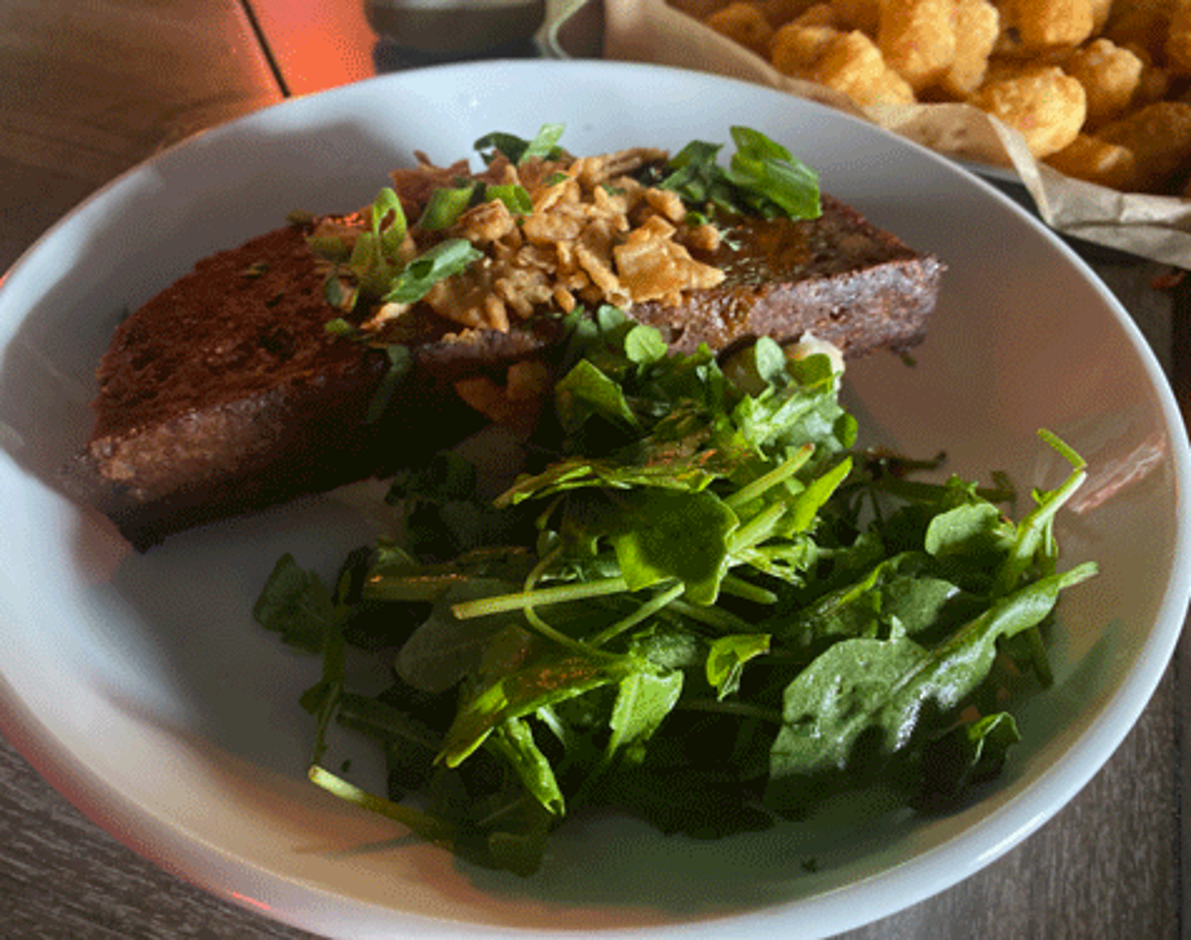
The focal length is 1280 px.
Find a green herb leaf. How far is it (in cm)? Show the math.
Pixel: (432, 269)
Endpoints: (382, 299), (475, 246)
Apparent size = sqrt((475 - 382)^2 + (299 - 246)^2) = 107 px
Real size ≈ 2.2 cm
Depth = focal length * real size / apparent size = 1280 * 2.2 / 107 = 26.3 cm
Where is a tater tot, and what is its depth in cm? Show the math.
Pixel: (1036, 106)
Endpoints: (981, 88), (1081, 121)
Apparent size = sqrt((1081 - 981)^2 + (121 - 88)^2) = 105 px
Real size ≈ 2.9 cm
Depth = focal length * real size / apparent size = 1280 * 2.9 / 105 = 35.4 cm
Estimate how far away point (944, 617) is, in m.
0.227
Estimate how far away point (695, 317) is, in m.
0.283
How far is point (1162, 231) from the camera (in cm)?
33.7
